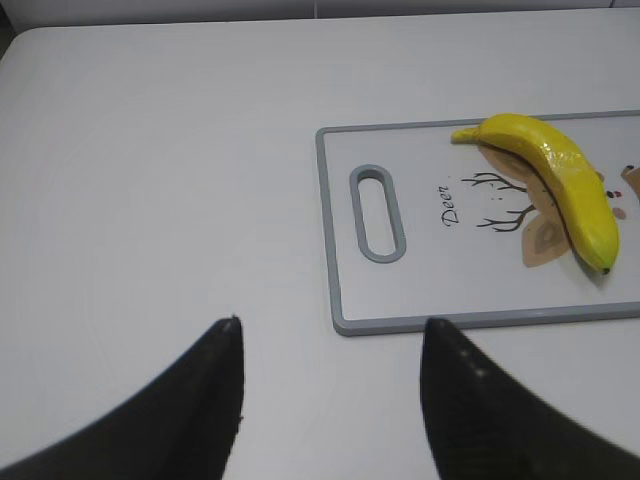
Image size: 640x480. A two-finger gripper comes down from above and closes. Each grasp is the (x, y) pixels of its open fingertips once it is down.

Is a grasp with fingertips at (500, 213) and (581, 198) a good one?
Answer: No

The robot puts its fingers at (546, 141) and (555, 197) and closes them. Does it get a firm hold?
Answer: No

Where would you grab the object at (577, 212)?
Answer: [[541, 233], [607, 190]]

